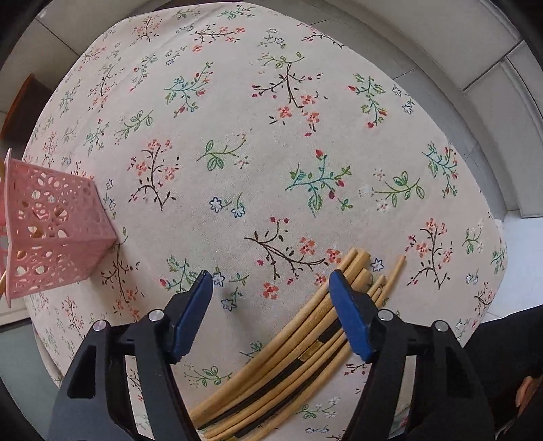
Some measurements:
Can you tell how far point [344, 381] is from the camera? 123 mm.
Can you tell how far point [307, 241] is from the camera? 129 mm.
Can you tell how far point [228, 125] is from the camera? 134 mm.
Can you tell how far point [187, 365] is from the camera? 130 mm.
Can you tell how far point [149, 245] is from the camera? 134 mm.
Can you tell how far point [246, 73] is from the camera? 135 mm.
